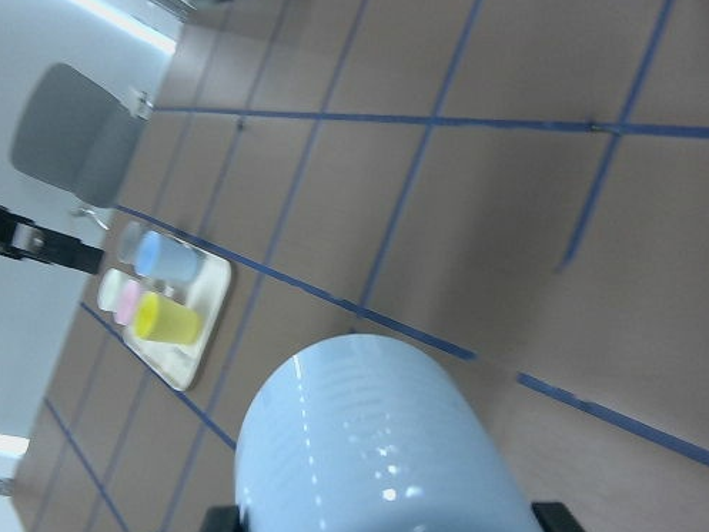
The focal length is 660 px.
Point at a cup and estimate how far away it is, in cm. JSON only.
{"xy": [160, 318], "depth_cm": 101.7}
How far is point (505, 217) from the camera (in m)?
0.657
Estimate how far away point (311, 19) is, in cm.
108.0
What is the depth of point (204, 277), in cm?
109.6
